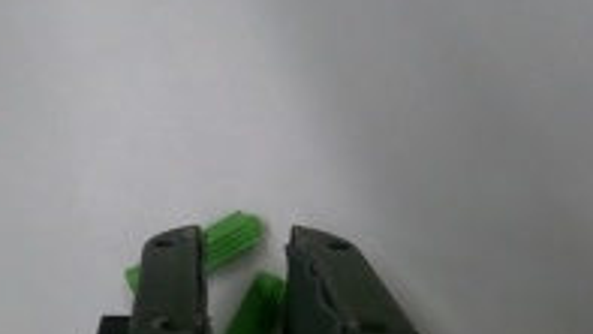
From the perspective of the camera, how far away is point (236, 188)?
0.403 ft

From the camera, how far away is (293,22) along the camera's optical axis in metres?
0.139

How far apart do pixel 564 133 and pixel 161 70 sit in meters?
0.076

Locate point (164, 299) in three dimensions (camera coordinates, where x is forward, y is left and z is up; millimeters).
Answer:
(75, 16, -16)

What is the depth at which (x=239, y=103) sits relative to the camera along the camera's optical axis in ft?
0.428

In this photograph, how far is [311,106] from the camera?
13.0 cm

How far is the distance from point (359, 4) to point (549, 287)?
6.5 centimetres

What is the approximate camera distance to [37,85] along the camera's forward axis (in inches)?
5.19

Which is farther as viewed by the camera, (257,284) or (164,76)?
(164,76)

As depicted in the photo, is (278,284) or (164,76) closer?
(278,284)

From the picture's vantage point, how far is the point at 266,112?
0.130 meters

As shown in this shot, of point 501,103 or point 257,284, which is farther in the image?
point 501,103

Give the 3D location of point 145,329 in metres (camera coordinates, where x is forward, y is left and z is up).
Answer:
(0.068, 0.016, -0.018)

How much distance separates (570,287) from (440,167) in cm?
2.9

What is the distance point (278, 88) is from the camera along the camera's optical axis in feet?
0.433

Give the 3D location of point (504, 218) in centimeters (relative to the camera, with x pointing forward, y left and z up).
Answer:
(12.2, -3.5, -0.9)

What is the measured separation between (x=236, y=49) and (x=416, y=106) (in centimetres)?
3.7

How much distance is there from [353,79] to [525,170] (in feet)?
0.115

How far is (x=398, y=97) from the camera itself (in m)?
0.132

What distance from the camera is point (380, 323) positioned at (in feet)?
0.234
